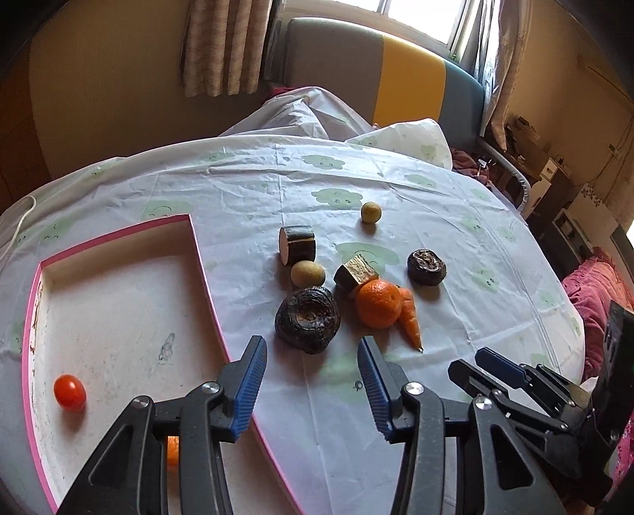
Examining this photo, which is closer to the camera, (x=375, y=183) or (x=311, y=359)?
(x=311, y=359)

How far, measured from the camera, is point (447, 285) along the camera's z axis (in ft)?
0.805

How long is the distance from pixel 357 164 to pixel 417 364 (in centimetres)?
31.5

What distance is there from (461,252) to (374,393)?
283 mm

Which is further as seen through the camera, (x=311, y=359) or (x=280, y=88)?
(x=280, y=88)

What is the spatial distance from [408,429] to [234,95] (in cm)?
113.0

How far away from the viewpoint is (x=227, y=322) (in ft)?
0.588

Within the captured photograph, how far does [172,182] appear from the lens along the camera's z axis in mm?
263

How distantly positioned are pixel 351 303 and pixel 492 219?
387mm

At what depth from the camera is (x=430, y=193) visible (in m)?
0.365

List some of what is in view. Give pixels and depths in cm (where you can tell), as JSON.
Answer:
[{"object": "dark wrinkled fruit", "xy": [307, 319], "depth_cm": 16.8}, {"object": "carrot", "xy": [410, 317], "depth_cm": 19.5}, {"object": "sofa", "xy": [396, 79], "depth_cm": 74.9}, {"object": "pink-rimmed tray", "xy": [202, 273], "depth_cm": 16.7}, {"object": "small tomato", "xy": [69, 392]}]

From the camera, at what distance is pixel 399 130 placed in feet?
1.752

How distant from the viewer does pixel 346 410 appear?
153 mm

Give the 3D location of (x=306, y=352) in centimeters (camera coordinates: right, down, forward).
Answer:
(-0.3, 5.4, 16.6)

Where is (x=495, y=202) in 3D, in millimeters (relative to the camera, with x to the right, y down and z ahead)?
(431, -174, 433)

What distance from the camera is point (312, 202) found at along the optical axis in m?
0.285

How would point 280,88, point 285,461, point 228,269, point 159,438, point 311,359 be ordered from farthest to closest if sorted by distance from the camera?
point 280,88, point 228,269, point 311,359, point 285,461, point 159,438

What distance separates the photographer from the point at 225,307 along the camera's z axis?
0.186 meters
